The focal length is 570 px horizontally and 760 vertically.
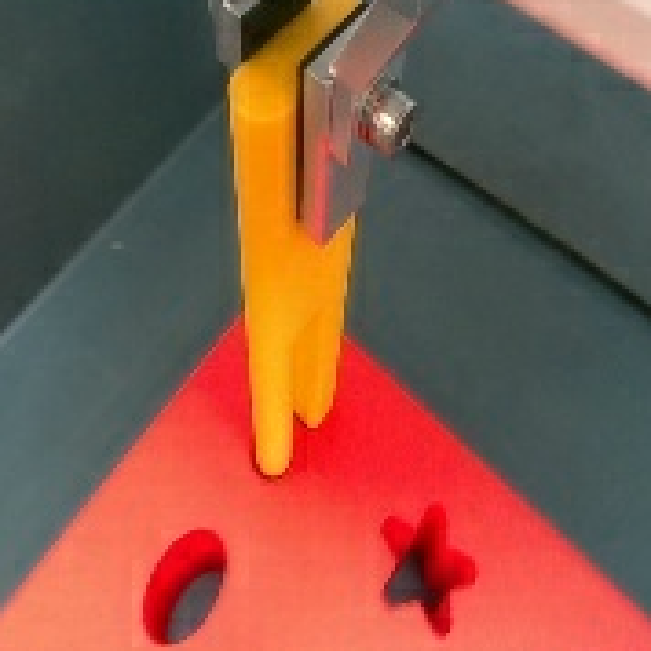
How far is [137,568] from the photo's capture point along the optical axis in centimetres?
22.2

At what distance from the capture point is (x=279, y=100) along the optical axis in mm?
119

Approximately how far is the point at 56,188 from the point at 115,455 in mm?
123

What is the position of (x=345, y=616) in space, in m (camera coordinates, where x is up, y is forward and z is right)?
(-0.083, 0.221, 0.007)

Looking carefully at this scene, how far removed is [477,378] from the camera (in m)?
0.322

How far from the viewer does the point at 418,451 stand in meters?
0.250

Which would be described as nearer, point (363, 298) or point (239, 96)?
point (239, 96)

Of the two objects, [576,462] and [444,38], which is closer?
[576,462]

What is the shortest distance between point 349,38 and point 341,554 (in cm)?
15.9

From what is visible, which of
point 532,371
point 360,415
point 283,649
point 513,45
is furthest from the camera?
point 513,45

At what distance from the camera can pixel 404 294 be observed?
0.342 m

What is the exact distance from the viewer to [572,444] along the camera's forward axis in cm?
30.9

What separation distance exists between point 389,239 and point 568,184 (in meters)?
0.106

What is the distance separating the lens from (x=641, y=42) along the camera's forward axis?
68 mm

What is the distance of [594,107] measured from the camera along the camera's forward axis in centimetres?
33.3

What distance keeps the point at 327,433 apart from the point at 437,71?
0.686ft

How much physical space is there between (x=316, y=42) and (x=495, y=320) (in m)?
0.239

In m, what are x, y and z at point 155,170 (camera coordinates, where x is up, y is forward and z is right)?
(0.078, 0.370, -0.114)

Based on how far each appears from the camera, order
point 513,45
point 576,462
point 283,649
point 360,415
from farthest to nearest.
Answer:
point 513,45, point 576,462, point 360,415, point 283,649

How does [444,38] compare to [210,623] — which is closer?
[210,623]

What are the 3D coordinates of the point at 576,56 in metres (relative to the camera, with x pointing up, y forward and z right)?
(0.115, 0.333, 0.142)

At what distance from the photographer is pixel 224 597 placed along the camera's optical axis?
0.722ft
